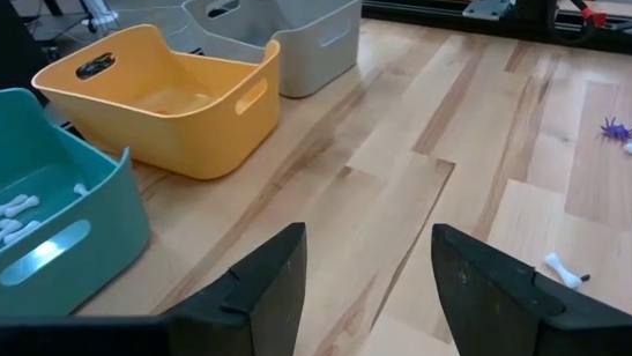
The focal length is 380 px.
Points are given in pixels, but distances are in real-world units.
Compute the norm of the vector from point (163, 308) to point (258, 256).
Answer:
As the crow flies, point (163, 308) to point (258, 256) is 20.0 centimetres.
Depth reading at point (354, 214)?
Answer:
The estimated depth of point (354, 214) from the camera is 29.1 centimetres.
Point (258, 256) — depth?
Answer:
Point (258, 256) sits 8.3 centimetres from the camera.
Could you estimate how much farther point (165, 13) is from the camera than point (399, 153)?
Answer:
Seen from the camera, point (165, 13) lies further off than point (399, 153) by about 292.5 centimetres.
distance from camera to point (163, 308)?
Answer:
From the viewpoint of this photo, point (163, 308) is 25.0 centimetres away.
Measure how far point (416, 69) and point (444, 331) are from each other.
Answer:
Measured in 3D, the distance from point (416, 69) to point (444, 331) is 32.3 centimetres.
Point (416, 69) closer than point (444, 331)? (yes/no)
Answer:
no
